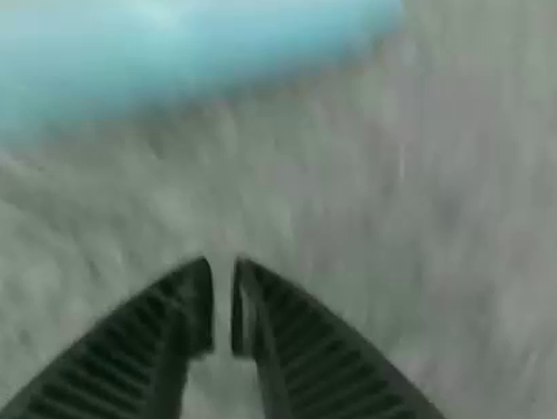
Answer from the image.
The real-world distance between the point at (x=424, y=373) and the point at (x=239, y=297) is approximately 11.9 centimeters.
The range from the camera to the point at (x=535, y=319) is 23.8 centimeters.
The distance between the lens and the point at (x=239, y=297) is 12.5 centimeters.
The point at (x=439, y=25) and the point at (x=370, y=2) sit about 3.1 centimeters from each other.
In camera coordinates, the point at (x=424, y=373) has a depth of 22.1 centimeters.
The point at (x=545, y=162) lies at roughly 24.8 centimeters from the camera.
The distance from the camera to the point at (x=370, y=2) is 23.1 centimeters.
